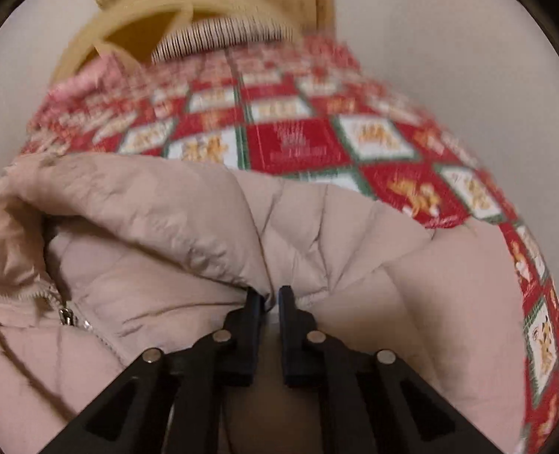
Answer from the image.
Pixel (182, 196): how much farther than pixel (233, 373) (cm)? 4.9 centimetres
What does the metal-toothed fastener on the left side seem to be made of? The fastener seems to be made of shiny metal.
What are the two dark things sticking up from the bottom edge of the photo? The gripper's fingers
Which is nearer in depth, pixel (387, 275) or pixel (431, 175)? pixel (387, 275)
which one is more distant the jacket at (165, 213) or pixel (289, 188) pixel (289, 188)
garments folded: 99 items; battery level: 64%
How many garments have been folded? 99 items
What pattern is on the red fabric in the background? Patchwork-like squares with small floral motifs
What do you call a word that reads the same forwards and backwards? A palindrome
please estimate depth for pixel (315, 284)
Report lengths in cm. 10.7 centimetres
